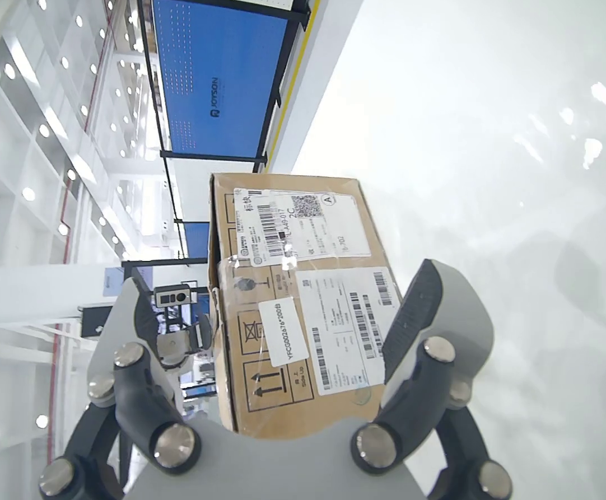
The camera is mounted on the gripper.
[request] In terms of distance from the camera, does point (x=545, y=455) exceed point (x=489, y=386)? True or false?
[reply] false
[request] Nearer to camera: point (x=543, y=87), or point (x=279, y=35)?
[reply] point (x=543, y=87)
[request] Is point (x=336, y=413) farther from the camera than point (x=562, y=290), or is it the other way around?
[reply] point (x=336, y=413)
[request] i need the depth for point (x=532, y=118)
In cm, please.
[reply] 15.3
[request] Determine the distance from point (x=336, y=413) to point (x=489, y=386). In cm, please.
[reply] 11.0
